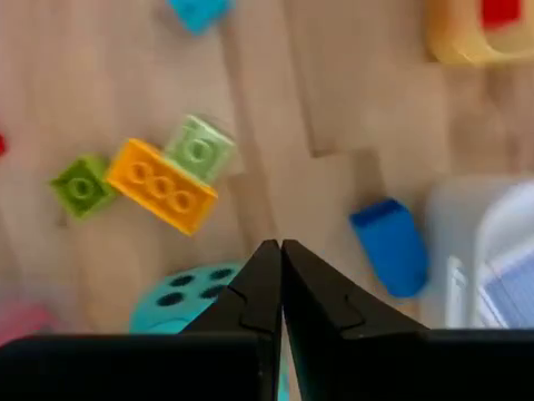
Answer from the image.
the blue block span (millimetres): 61
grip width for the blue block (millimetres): 34
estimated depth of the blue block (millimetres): 213
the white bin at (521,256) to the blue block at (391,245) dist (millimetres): 89
